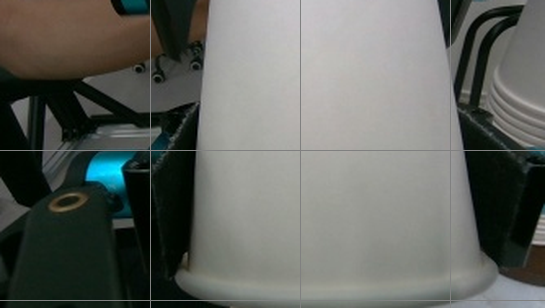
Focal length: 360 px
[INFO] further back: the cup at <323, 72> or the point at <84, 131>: point at <84, 131>
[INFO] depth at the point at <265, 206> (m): 0.07
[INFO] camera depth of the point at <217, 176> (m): 0.08
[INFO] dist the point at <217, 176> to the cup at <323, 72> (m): 0.03
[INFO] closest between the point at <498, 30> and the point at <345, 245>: point at <345, 245>
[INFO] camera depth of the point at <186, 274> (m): 0.08
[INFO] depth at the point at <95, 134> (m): 1.65
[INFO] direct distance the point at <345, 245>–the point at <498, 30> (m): 0.19
